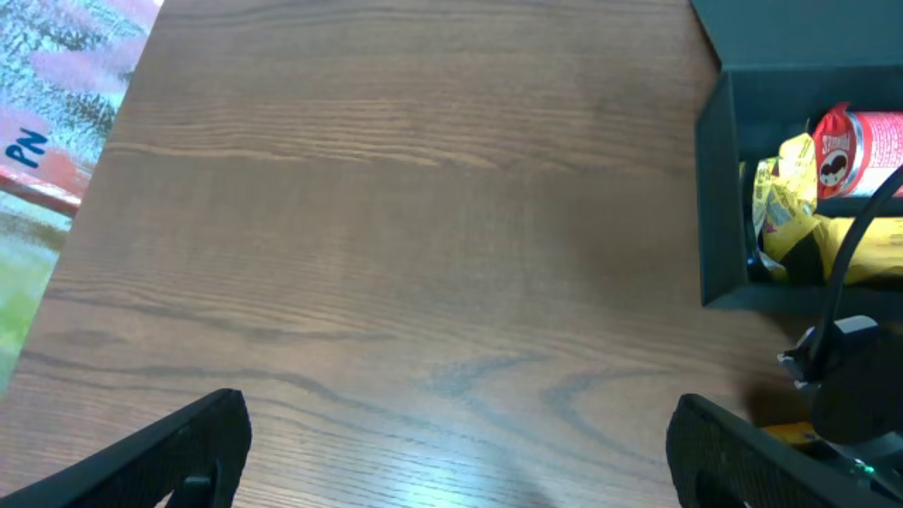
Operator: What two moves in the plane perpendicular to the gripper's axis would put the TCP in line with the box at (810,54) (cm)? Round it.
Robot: Right: 28cm; up: 6cm
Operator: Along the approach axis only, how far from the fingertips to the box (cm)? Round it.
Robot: 32cm
